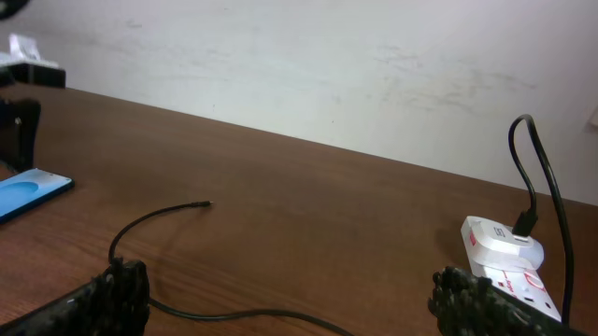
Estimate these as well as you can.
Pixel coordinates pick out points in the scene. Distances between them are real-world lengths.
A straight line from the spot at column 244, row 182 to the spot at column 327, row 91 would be 10.0 inches long.
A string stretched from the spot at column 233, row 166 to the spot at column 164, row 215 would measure 6.2 inches.
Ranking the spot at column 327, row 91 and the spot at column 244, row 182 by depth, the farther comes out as the spot at column 327, row 91.
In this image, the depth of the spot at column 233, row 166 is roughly 20.2 inches.
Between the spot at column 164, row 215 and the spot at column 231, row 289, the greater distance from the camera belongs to the spot at column 164, row 215.
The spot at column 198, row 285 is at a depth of 11.7 inches.
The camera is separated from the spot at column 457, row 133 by 22.2 inches.
